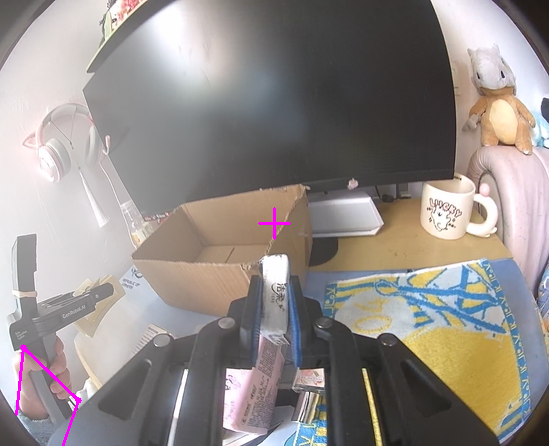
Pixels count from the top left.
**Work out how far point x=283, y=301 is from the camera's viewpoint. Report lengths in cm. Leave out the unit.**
10.5

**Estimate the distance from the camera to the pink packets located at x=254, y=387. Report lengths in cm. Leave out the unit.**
12.3

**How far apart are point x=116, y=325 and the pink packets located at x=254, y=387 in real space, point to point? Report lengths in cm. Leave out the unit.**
33.0

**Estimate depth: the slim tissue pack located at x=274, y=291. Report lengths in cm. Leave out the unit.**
11.0

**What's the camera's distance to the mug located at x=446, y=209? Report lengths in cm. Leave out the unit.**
23.2

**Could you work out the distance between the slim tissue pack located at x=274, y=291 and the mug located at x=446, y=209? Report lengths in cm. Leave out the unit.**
28.7

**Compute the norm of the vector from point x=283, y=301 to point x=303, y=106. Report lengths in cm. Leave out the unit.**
22.8

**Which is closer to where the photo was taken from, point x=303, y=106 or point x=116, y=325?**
point x=303, y=106

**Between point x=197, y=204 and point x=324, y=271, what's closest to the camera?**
point x=324, y=271

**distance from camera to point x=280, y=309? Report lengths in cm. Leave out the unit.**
10.3

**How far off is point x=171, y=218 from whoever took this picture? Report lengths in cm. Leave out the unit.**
34.8

